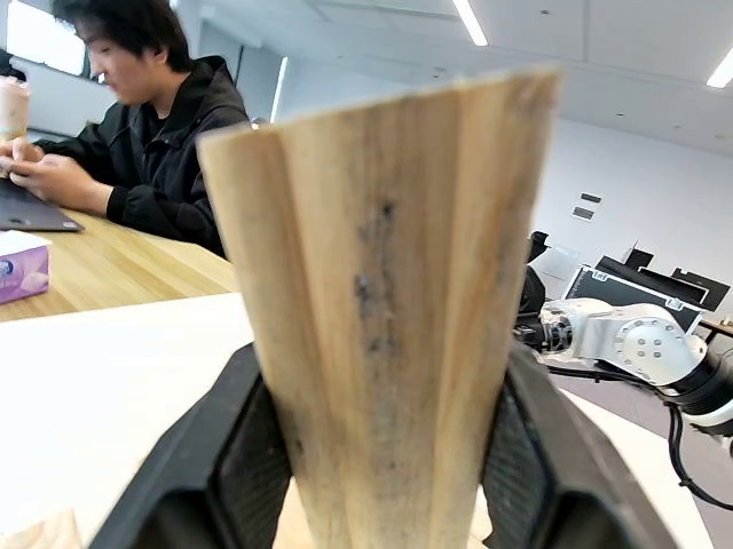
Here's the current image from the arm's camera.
Between the surface at <115, 396> and the surface at <499, 267>, which is further from where the shot was taken? the surface at <115, 396>
The surface at <499, 267> from the surface at <682, 334>, distance? Answer in m. 0.355m
Camera distance of the surface at <522, 390>? Answer in m. 0.063m
